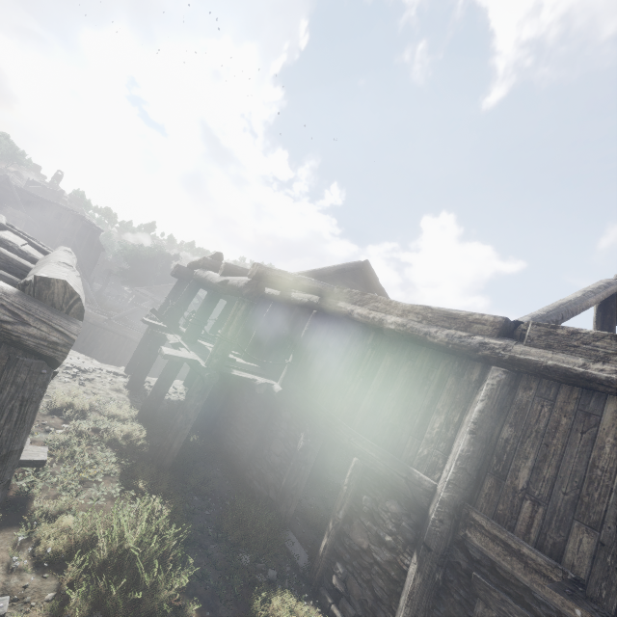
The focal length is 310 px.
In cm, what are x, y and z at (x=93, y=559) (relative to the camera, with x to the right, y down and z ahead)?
(-282, 328, 404)

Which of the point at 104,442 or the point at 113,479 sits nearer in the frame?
the point at 113,479

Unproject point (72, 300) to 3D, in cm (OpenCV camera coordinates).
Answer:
(-211, -7, 276)

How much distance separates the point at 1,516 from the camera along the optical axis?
4297 millimetres

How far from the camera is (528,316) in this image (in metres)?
5.52

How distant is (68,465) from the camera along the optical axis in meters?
5.80

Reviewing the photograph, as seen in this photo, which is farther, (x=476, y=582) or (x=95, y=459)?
(x=95, y=459)

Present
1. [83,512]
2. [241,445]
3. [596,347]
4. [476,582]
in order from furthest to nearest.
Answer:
[241,445] > [83,512] > [596,347] > [476,582]

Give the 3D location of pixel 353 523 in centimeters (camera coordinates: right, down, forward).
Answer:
(78, 373, 534)

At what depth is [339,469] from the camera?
36.4 ft

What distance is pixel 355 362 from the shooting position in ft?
22.9

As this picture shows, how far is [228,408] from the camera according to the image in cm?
980

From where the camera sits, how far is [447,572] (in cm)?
419

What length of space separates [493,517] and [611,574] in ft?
3.71

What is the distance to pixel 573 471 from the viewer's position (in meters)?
3.78

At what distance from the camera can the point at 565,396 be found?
416 cm

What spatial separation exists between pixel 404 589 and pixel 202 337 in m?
9.02

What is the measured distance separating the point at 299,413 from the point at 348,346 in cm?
202

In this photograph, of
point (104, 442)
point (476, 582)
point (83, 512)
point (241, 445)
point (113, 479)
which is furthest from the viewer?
point (241, 445)

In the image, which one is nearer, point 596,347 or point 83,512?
point 596,347

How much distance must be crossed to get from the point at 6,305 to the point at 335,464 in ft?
38.6

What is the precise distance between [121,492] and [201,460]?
7.93 feet

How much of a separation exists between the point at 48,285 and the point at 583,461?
605cm
